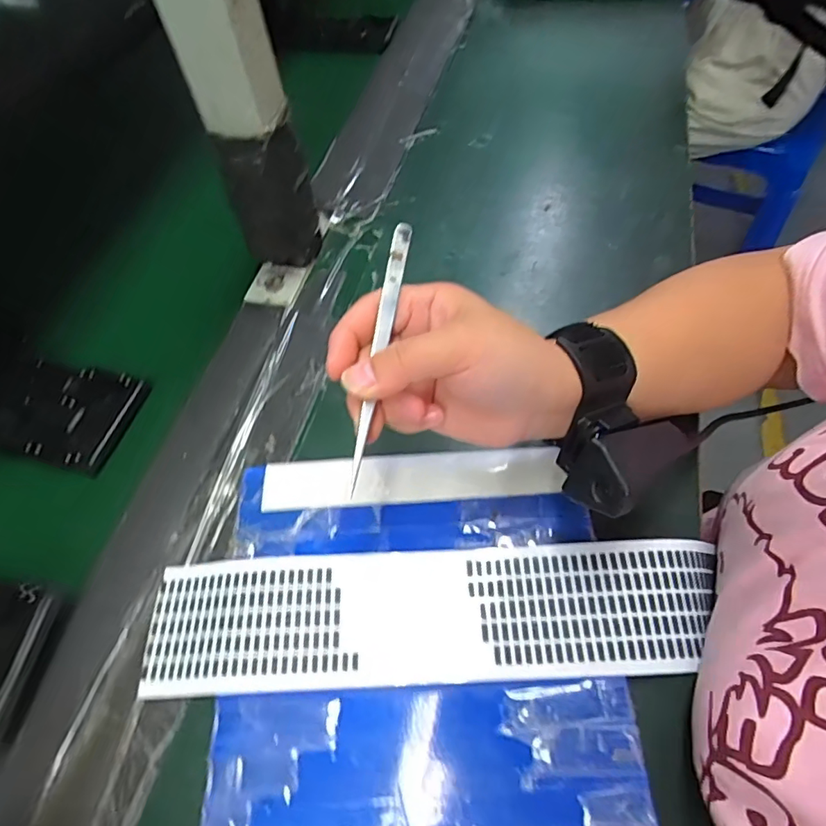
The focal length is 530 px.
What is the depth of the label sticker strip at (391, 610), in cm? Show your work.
Edge pixels: (150, 632), (711, 606)
True size ≈ 29.9 cm
Size in the image = √((711 - 150)² + (632 - 606)²) = 562 px
Depth = focal length · true size / size in the image = 530 · 29.9 / 562 = 28.2 cm
